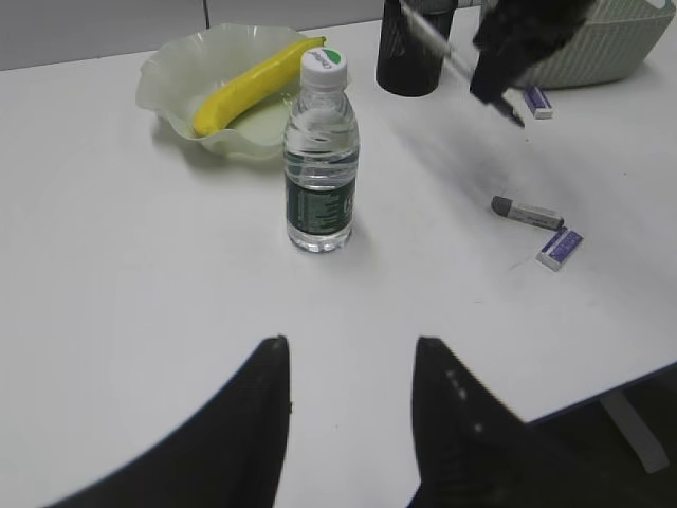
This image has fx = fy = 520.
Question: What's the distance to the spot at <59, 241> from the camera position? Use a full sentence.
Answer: The spot at <59, 241> sits 17.5 in from the camera.

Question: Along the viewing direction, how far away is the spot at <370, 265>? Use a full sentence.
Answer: The spot at <370, 265> sits 17.6 in from the camera.

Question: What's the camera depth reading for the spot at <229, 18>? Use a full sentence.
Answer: Seen from the camera, the spot at <229, 18> lies at a depth of 26.0 in.

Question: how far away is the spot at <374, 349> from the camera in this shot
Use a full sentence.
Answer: The range from the camera to the spot at <374, 349> is 15.5 in.

